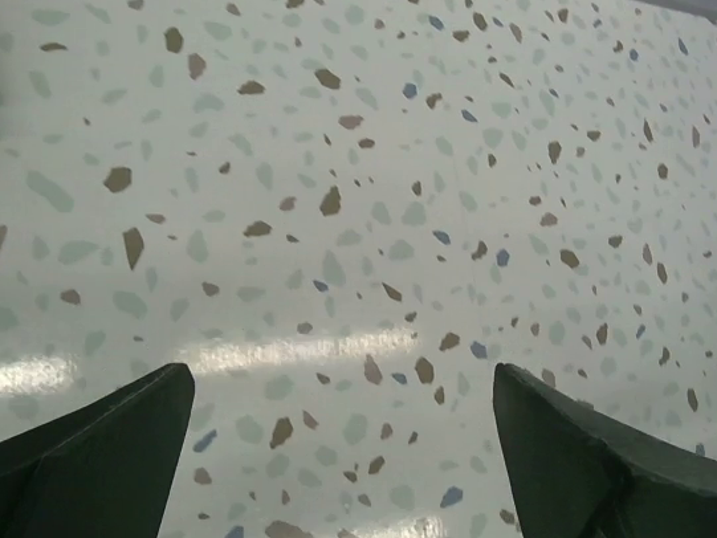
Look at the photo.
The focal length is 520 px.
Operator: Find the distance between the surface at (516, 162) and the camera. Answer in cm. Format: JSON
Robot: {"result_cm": 45.2}
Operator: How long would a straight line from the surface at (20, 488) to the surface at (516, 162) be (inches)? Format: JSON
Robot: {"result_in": 17.3}
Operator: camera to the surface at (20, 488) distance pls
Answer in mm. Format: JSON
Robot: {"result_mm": 74}
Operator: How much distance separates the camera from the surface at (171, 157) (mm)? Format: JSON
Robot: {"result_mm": 343}
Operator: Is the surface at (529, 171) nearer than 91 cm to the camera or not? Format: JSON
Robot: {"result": true}
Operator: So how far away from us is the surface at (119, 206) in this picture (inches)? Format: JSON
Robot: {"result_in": 12.7}
